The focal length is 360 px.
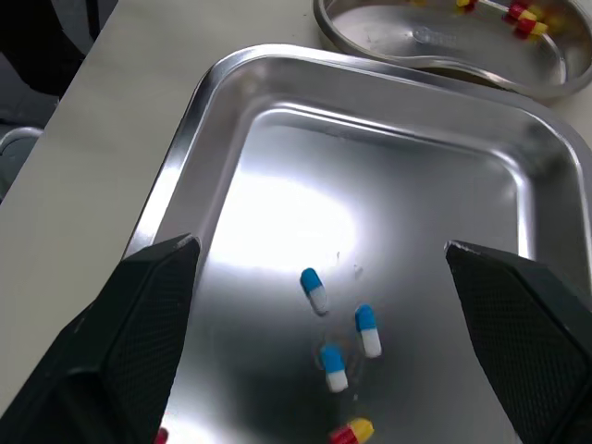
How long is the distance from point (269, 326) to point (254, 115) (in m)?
0.12

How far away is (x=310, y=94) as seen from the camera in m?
0.21

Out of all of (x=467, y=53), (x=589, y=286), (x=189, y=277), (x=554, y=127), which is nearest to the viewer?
(x=189, y=277)

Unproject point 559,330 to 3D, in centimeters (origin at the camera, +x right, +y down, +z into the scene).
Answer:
(4.4, 1.8, 5.9)

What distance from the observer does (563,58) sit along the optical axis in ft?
0.77

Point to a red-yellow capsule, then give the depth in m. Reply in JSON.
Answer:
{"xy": [351, 431], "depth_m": 0.149}

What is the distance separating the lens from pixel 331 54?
0.20 metres

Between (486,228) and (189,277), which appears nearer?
(189,277)

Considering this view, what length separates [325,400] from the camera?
15.5cm

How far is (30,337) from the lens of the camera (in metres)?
0.16

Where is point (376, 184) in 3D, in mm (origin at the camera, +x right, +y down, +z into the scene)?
(44, -22, 199)

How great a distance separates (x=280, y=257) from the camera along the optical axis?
17.8 cm

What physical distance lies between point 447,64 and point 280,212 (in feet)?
0.43

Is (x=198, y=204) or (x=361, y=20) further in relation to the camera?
(x=361, y=20)

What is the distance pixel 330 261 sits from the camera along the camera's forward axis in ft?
0.59

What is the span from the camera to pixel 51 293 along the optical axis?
167 mm

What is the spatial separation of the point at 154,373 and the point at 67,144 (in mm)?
179

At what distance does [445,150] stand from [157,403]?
199 millimetres
